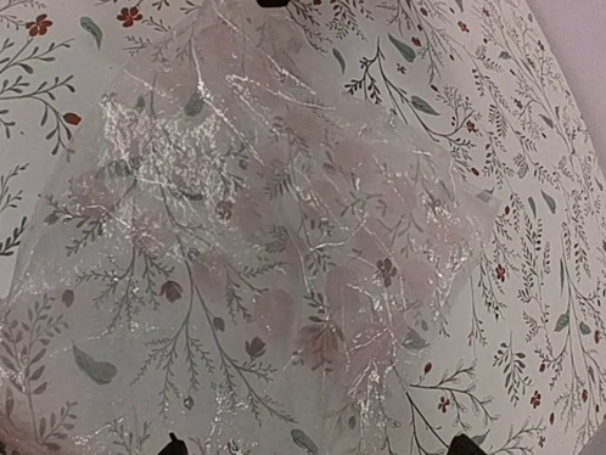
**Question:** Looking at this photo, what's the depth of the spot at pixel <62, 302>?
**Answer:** 18.9 cm.

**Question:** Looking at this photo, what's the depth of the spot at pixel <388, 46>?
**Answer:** 34.0 cm.

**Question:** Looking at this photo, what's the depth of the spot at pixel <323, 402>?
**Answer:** 23.6 cm.

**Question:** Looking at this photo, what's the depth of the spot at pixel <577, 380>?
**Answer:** 35.5 cm.

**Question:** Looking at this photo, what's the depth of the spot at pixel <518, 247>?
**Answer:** 35.0 cm.

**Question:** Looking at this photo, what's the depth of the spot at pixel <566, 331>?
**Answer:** 36.0 cm.

